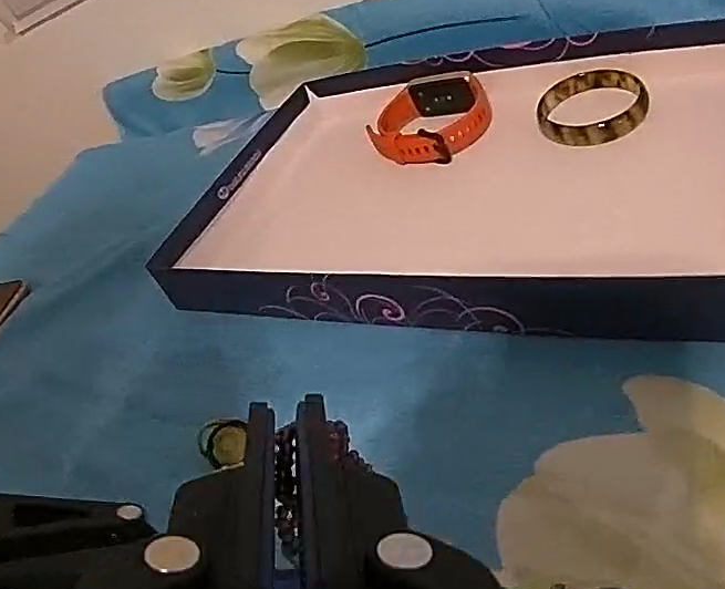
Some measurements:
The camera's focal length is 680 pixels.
Query: In this image, is point [251, 146] over 210 millimetres away from the camera?
Result: Yes
Query: I need the depth offset of point [207, 247] relative to point [696, 103], please. [mm]
Result: 69 millimetres
Query: Does point [257, 392] or point [587, 432] sit farther from the camera?
Result: Point [257, 392]
Query: How far do you reckon point [154, 291] is from point [696, 103]? [mm]
Result: 320 millimetres
Query: Depth of point [154, 291] from the viewer? [mm]
Result: 389 millimetres
Query: Point [723, 43] is less than 700 millimetres from camera, true?
Result: Yes
Query: How far is point [723, 43] to point [587, 432]? [mm]
Result: 226 millimetres
